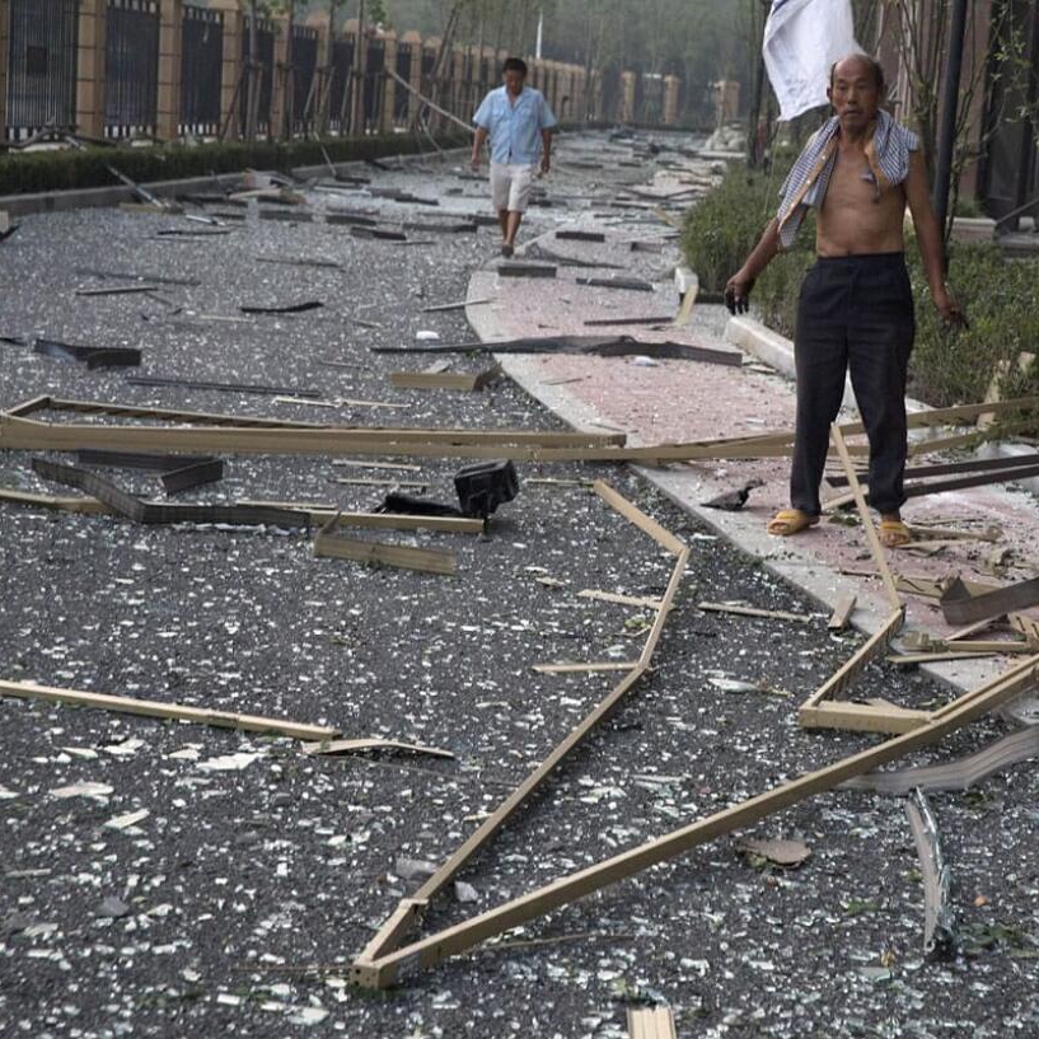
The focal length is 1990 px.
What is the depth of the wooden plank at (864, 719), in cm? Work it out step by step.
Endpoints: (798, 712), (927, 722)
Physical size ≈ 37.5 cm
Size in pixels = √((927 - 798)² + (722 - 712)²) = 129 px
Distance from the camera = focal length × physical size / size in pixels = 1990 × 37.5 / 129 = 578.5 cm
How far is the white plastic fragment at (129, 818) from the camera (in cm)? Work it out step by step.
Endpoints: (105, 827), (149, 810)
Physical size ≈ 10.9 cm
Size in pixels = √((149 - 105)² + (827 - 810)²) = 47 px
Distance from the camera = focal length × physical size / size in pixels = 1990 × 10.9 / 47 = 461.5 cm
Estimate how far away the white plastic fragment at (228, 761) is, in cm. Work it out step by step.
Endpoints: (196, 768), (262, 755)
Physical size ≈ 17.2 cm
Size in pixels = √((262 - 196)² + (768 - 755)²) = 67 px
Distance from the camera = focal length × physical size / size in pixels = 1990 × 17.2 / 67 = 510.9 cm
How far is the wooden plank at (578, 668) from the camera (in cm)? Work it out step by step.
Endpoints: (532, 669), (635, 667)
Physical size ≈ 32.1 cm
Size in pixels = √((635 - 532)² + (669 - 667)²) = 103 px
Distance from the camera = focal length × physical size / size in pixels = 1990 × 32.1 / 103 = 620.2 cm
